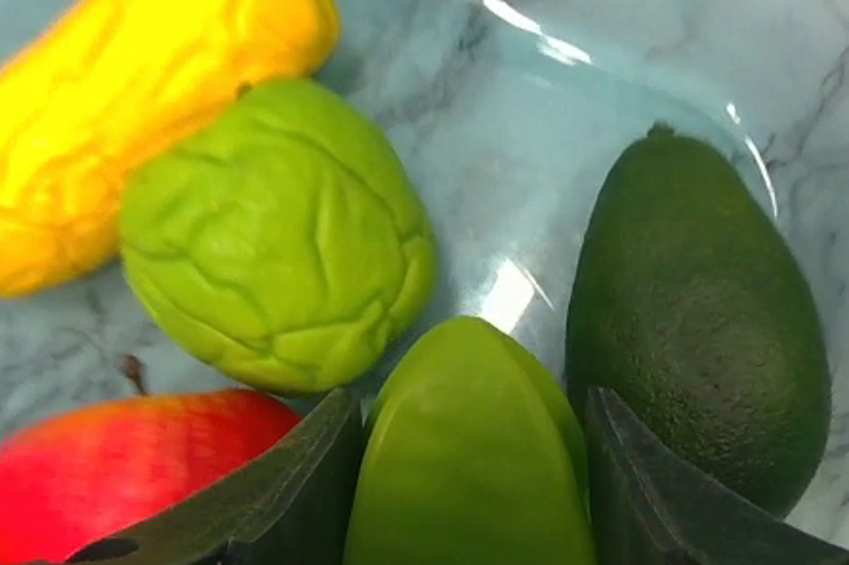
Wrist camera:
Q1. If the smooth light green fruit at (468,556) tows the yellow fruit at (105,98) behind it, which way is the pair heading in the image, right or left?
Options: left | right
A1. right

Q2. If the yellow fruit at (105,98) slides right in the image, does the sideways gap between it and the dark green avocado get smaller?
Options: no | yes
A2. yes

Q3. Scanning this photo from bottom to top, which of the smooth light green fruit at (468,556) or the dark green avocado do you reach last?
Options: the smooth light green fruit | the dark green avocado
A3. the dark green avocado

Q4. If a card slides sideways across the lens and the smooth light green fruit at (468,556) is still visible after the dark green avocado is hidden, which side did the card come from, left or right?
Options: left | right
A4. right

